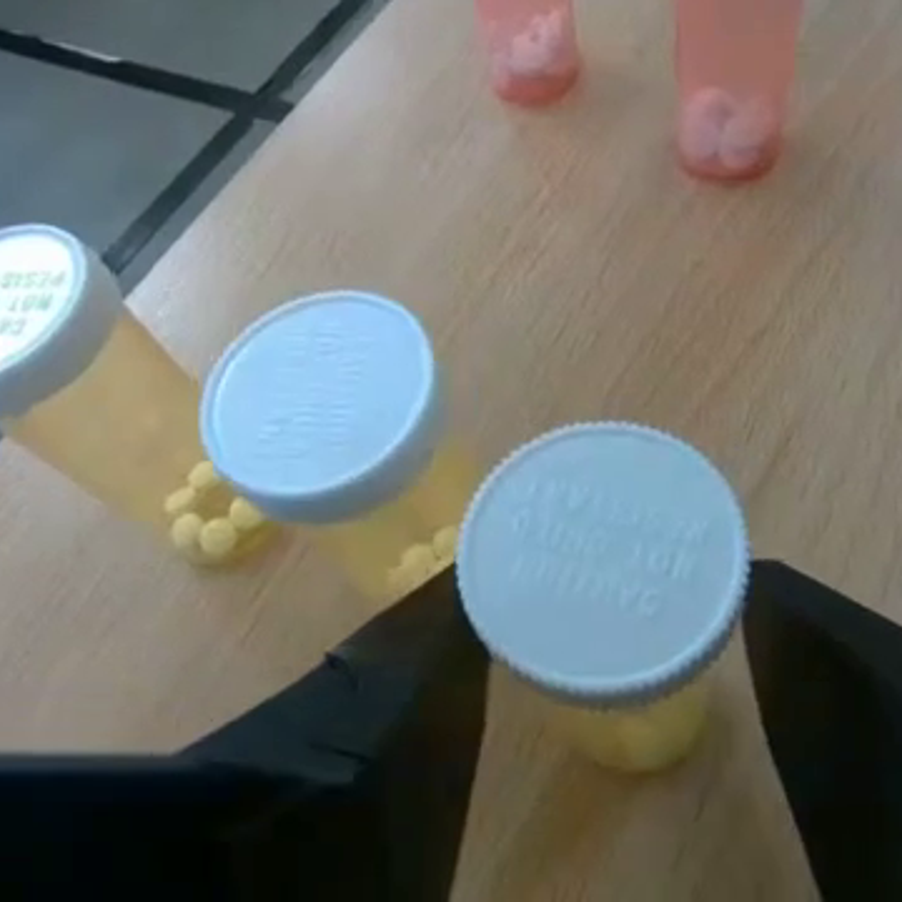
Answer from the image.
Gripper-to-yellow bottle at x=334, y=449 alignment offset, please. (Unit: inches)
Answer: Left: 1.3 inches and up: 1.1 inches
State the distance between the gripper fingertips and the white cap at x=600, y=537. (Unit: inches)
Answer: 1.7 inches
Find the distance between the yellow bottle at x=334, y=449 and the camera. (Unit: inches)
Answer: 3.1 inches
